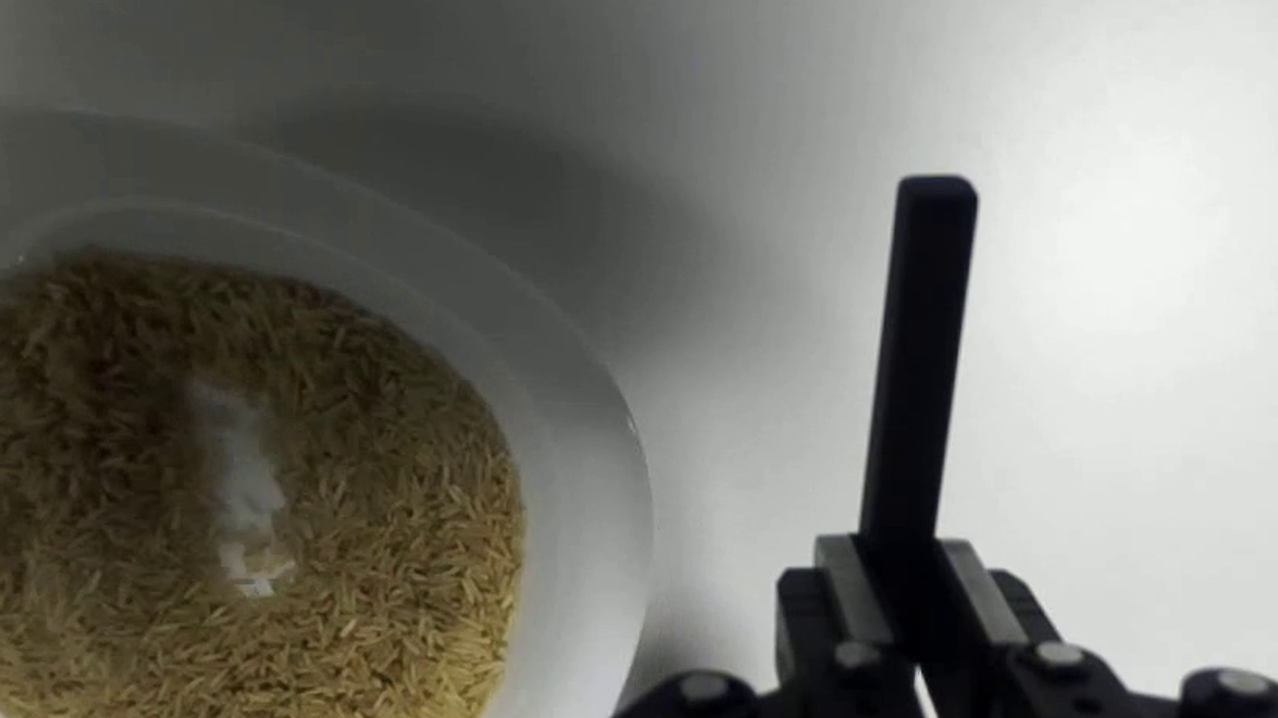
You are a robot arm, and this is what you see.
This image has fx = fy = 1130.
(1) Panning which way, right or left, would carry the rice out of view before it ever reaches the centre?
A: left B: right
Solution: B
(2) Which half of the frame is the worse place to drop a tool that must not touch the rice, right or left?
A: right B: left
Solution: B
